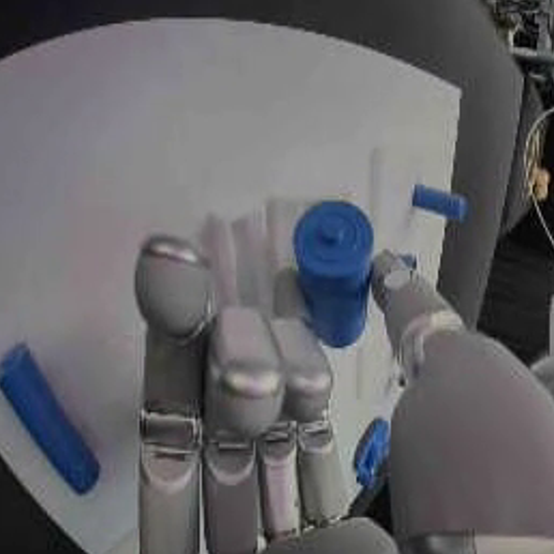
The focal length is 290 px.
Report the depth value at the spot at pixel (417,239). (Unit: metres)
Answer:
0.25 metres
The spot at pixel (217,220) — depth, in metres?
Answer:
0.13 metres
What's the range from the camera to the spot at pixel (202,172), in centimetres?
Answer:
12 centimetres
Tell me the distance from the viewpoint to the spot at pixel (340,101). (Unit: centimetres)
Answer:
16 centimetres
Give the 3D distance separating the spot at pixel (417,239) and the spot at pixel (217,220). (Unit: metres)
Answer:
0.20 metres
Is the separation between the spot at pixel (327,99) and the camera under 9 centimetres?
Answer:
no
